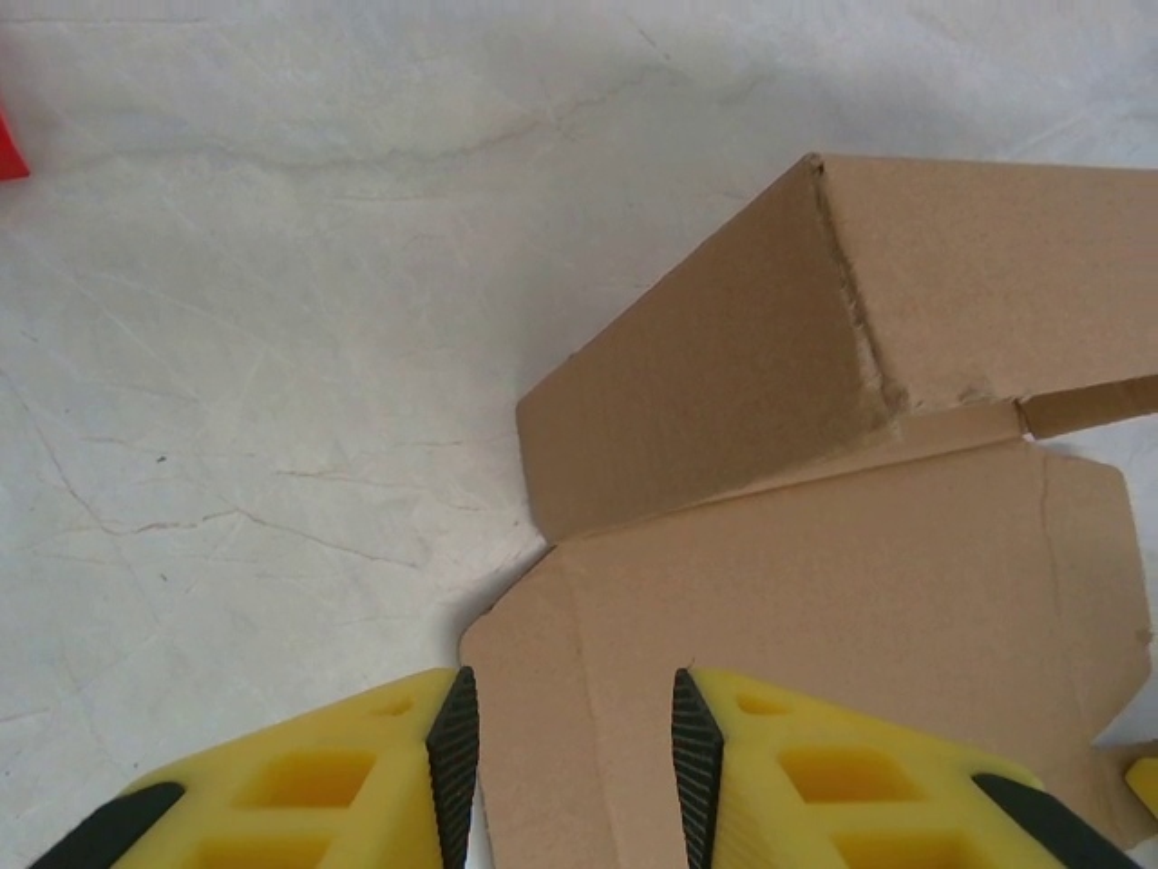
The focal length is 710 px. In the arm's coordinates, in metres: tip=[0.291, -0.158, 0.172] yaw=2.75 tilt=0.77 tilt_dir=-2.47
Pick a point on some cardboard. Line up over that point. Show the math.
Cardboard: at (854, 317)
Where the gripper would land: (371, 631)
Offset right in the image ≈ 0.053 m
Offset up in the image ≈ 0.061 m
Image right, in the arm's axes = (cos(yaw), sin(yaw)) = (cos(2.75), sin(2.75)) = (-0.924, 0.382)
Image up, in the arm's axes = (-sin(yaw), cos(yaw)) = (-0.382, -0.924)
Move = offset right × image right + offset up × image up = 0.053 × (-0.924, 0.382) + 0.061 × (-0.382, -0.924) = (-0.072, -0.036) m
Goal = tip + move = (0.291, -0.158) + (-0.072, -0.036) = (0.219, -0.194) m
Length of the move = √((-0.072)² + (-0.036)²) = 0.080 m
Lined up to begin with (within 0.02 m)? 0.080 ≥ 0.02, so no
